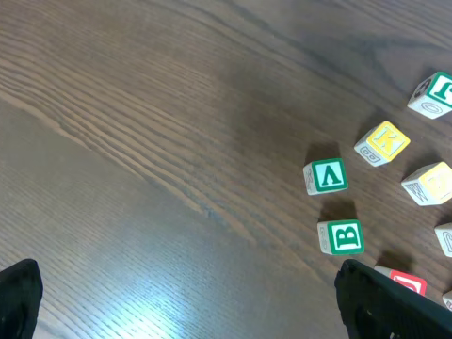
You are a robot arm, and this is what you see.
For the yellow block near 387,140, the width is 3 cm.
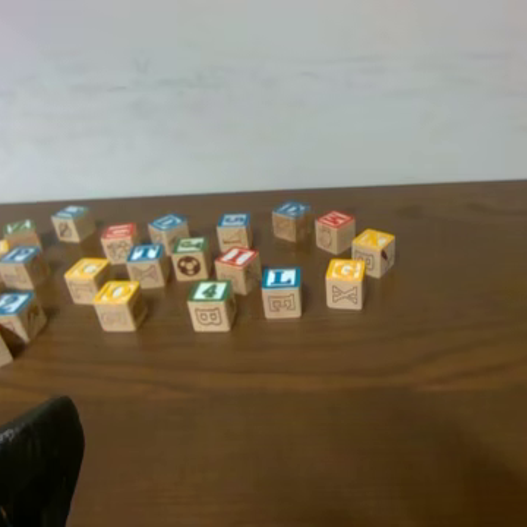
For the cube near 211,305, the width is 4 cm.
